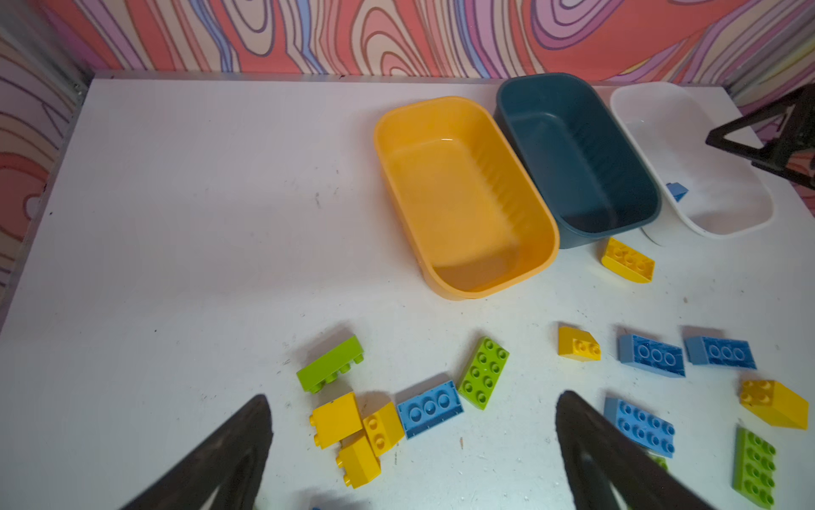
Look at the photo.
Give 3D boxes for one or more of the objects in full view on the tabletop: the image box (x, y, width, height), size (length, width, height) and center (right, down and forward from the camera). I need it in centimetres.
1. yellow toy brick: [336, 436, 45, 53]; [3.4, 3.4, 3.2]; [-4.7, 18.0, 27.0] cm
2. yellow toy brick: [363, 402, 42, 55]; [3.3, 3.1, 3.2]; [-2.3, 15.7, 28.2] cm
3. yellow toy brick: [559, 326, 42, 36]; [3.4, 3.3, 3.2]; [19.7, 9.6, 33.2] cm
4. yellow plastic bin: [375, 97, 184, 203]; [24.1, 17.0, 6.3]; [6.2, -7.1, 36.7] cm

